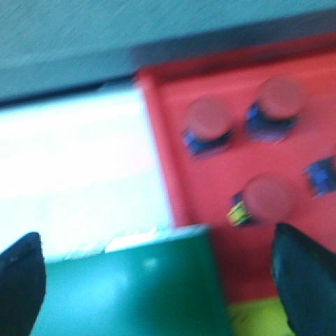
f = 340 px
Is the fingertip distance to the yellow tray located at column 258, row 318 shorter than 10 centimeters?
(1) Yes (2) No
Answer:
(2) No
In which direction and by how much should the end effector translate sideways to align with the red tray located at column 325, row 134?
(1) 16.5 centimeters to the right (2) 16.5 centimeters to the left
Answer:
(1) 16.5 centimeters to the right
